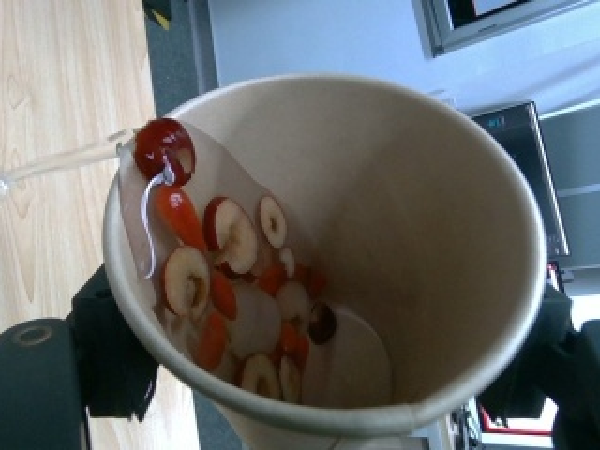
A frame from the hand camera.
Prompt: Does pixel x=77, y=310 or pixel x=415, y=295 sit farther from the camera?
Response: Pixel x=415, y=295.

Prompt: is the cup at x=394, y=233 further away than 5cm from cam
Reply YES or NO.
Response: YES.

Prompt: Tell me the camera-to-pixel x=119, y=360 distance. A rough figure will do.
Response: 7cm.

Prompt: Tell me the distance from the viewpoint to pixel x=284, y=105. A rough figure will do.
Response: 10cm.

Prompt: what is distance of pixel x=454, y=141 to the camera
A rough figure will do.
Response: 9cm.

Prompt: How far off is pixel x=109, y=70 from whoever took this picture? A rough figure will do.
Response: 45cm.

